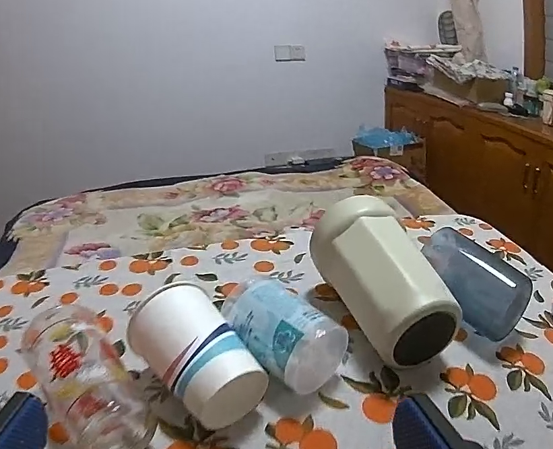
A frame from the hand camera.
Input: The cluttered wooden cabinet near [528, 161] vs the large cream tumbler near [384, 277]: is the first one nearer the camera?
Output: No
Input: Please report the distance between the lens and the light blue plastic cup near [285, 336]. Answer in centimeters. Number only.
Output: 25.8
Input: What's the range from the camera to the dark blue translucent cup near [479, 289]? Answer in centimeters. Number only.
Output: 31.2
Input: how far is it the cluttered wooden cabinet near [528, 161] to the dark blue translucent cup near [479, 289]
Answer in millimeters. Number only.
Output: 1402
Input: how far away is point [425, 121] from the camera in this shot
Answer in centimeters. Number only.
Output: 202.0
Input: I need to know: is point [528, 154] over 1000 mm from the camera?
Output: Yes
